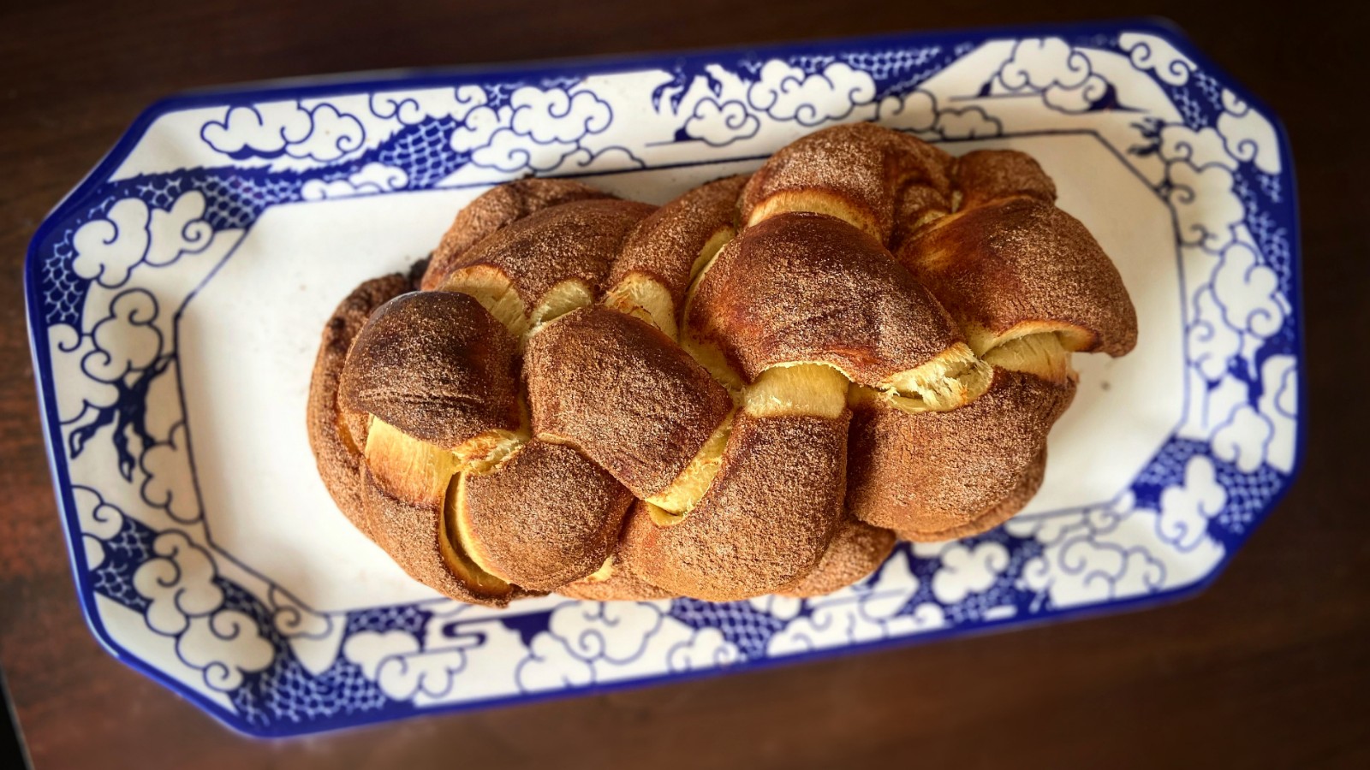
foreground pick, the point at (1323, 9) vs the point at (909, 433)	The point at (909, 433)
sensor-to-blue and white platter seen at (390, 175) distance	0.314 m
camera depth of the point at (191, 23)	0.326 m
distance from camera to the point at (808, 413)	0.235 m
real distance the blue and white platter seen at (390, 175) to the point at (808, 413)	0.163 m
the point at (1323, 9) to the point at (191, 23) dist	0.388 m
